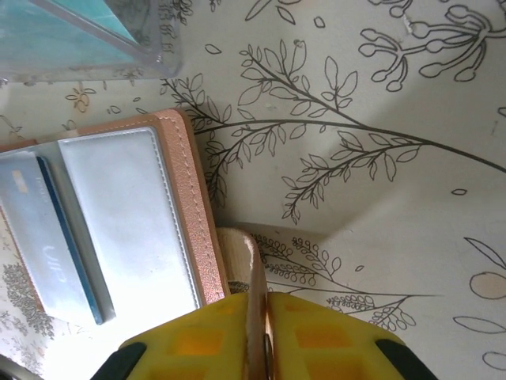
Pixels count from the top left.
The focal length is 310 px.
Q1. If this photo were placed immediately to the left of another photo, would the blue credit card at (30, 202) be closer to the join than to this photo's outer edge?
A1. no

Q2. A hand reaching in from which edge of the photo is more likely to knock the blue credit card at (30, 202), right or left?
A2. left

